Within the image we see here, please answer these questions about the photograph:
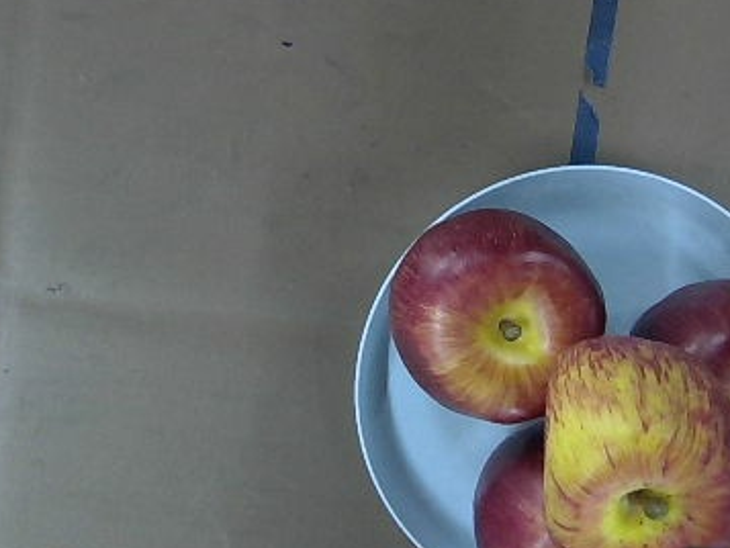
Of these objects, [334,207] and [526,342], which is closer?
[526,342]

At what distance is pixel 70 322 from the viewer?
400 mm

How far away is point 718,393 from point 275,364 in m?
0.183

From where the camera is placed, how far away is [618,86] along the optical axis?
1.281 ft

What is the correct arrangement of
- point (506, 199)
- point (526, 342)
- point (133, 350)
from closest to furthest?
point (526, 342) → point (506, 199) → point (133, 350)

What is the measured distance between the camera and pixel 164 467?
1.339ft

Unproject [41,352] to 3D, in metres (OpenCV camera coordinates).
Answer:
(-0.138, 0.034, 0.401)

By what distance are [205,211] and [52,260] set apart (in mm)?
69

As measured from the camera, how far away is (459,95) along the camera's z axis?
39.0 cm

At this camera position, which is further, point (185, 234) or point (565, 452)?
point (185, 234)

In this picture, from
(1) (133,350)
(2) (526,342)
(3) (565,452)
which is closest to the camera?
(3) (565,452)

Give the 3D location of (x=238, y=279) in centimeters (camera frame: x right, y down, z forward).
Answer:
(-5.4, 0.2, 39.8)

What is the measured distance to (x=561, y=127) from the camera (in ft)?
1.287

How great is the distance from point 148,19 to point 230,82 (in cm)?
4.3

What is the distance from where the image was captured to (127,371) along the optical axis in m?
0.403

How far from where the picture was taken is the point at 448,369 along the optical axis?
0.333 metres

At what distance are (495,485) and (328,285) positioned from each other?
0.105 metres

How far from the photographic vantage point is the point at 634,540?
0.288 m

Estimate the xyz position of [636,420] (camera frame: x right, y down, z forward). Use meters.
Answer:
(0.078, 0.042, 0.277)

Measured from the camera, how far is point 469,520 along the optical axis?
1.331ft

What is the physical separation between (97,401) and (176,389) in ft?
0.115

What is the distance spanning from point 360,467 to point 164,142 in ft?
0.529
